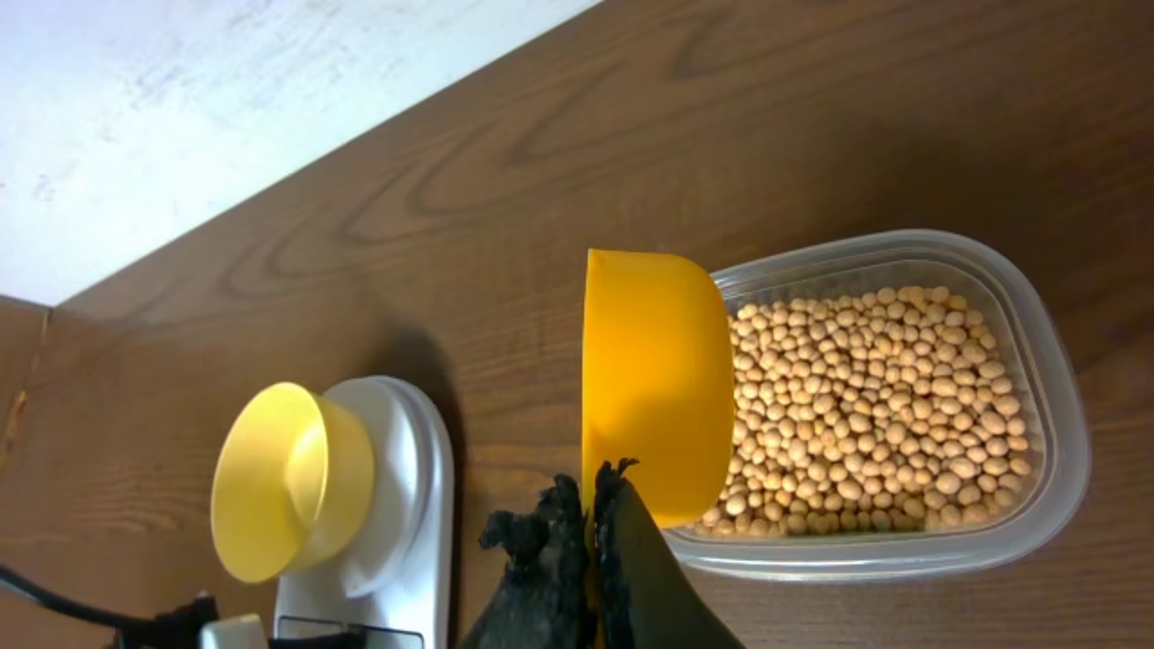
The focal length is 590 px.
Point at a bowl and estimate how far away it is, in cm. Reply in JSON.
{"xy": [294, 466], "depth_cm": 40.8}
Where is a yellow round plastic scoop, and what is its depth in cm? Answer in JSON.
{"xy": [659, 354], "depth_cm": 11.6}
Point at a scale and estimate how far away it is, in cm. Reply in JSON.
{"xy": [374, 592], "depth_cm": 36.3}
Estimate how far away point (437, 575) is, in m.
0.346
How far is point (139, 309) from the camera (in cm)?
73.6
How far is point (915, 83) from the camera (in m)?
0.302
